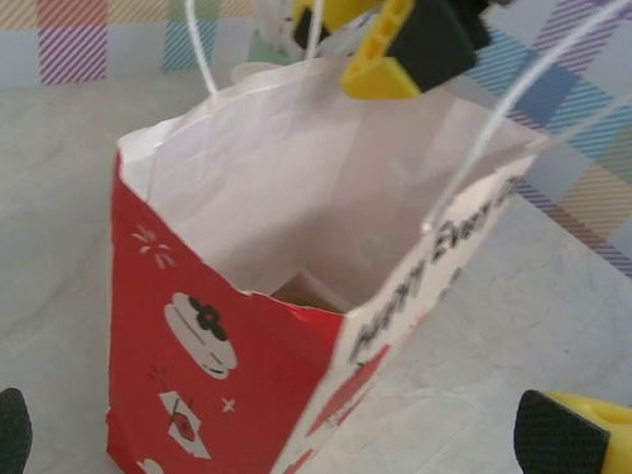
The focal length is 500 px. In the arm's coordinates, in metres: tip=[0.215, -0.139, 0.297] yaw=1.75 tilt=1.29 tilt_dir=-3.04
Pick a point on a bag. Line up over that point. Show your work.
Bag: pixel (238, 343)
Spot straight below the gripper: below the picture
Error right in the picture ≈ 0.005 m
Error up in the picture ≈ 0.062 m
Picture right, in the arm's axes = (cos(yaw), sin(yaw)) = (cos(1.75), sin(1.75)) = (-0.178, 0.984)
Picture up, in the arm's axes = (-sin(yaw), cos(yaw)) = (-0.984, -0.178)
Move = error right * picture right + error up * picture up = 0.005 * (-0.178, 0.984) + 0.062 * (-0.984, -0.178) = (-0.062, -0.006) m
Goal = tip + move = (0.215, -0.139) + (-0.062, -0.006) = (0.153, -0.145) m
Length of the move = sqrt((-0.062)^2 + (-0.006)^2) = 0.062 m
Already lined up (within 0.02 m)? 0.062 >= 0.02, so no
